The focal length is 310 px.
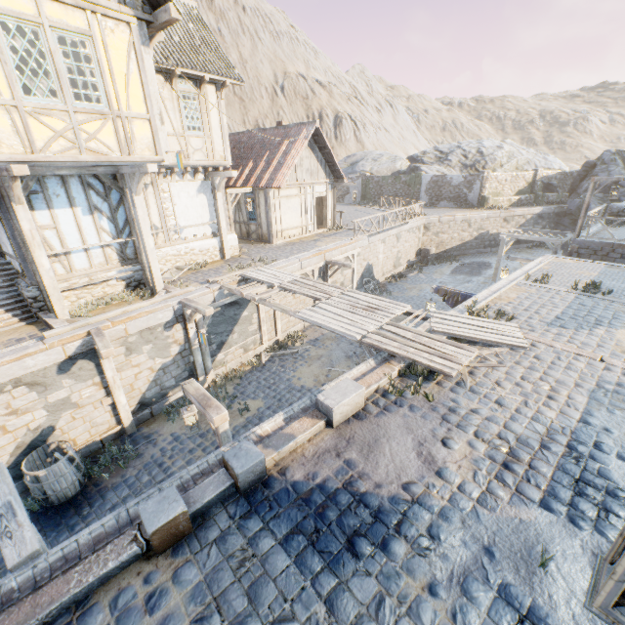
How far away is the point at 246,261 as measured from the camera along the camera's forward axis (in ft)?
46.8

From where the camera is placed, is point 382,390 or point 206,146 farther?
point 206,146

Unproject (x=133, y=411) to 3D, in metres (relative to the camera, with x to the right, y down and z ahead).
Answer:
(-5.43, 3.00, 9.46)

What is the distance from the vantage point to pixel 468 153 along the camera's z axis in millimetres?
36844

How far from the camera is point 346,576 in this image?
3104 millimetres

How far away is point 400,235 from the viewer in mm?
21891

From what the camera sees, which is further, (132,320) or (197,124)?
(197,124)

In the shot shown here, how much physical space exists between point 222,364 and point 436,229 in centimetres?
2090

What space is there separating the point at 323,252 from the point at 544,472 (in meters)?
12.4

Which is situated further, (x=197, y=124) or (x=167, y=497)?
(x=197, y=124)

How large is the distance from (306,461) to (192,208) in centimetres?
1215

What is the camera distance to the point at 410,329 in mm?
7199

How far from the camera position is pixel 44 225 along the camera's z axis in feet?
27.8

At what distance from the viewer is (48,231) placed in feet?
28.1

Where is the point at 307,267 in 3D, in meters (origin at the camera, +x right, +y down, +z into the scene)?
(-0.25, -2.07, 14.26)

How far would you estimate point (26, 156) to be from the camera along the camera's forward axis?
634 centimetres

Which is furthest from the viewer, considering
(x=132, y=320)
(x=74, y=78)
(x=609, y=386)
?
(x=132, y=320)

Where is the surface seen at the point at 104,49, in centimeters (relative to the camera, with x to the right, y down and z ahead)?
(-463, -585, 694)

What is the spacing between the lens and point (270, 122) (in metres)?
60.0

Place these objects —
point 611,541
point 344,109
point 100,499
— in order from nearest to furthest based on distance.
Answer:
point 611,541 → point 100,499 → point 344,109

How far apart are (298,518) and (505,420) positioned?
353 centimetres

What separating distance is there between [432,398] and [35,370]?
8669mm

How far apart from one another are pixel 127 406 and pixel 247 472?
6879 millimetres
